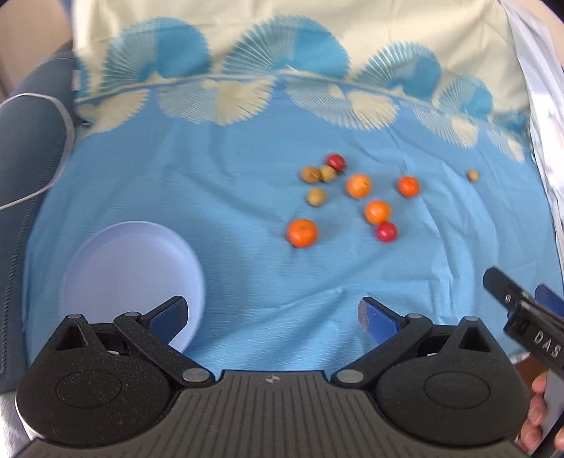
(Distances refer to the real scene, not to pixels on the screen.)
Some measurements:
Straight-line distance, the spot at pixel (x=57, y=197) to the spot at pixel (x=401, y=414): 49.5 centimetres.
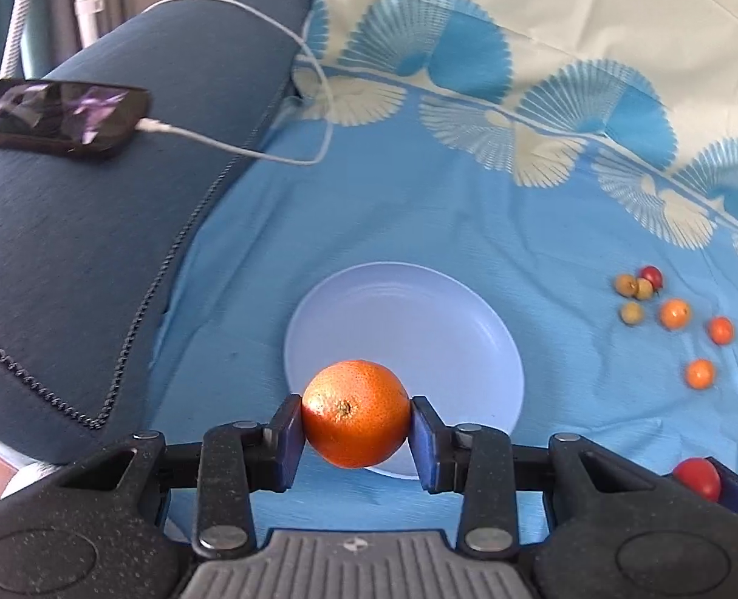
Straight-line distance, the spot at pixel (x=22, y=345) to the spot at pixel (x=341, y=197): 34.9 centimetres.
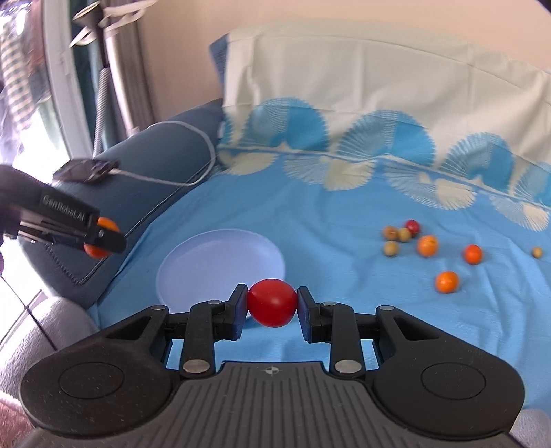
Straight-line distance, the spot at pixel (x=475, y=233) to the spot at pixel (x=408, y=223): 16.9 centimetres.
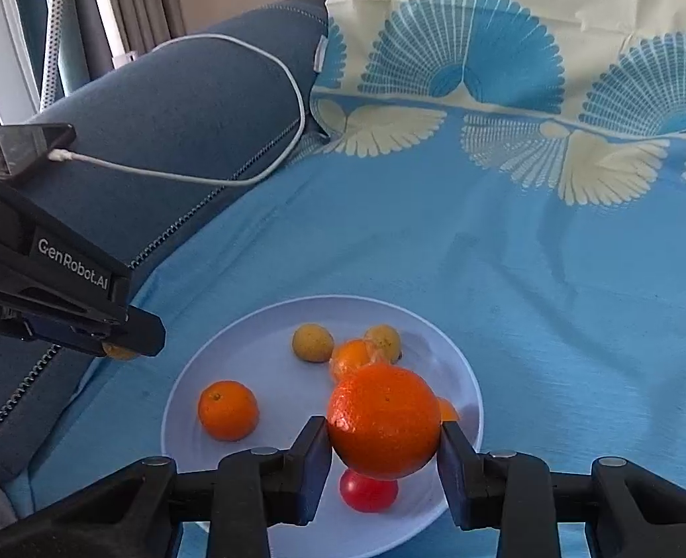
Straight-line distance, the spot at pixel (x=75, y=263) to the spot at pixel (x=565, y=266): 36.3 centimetres.
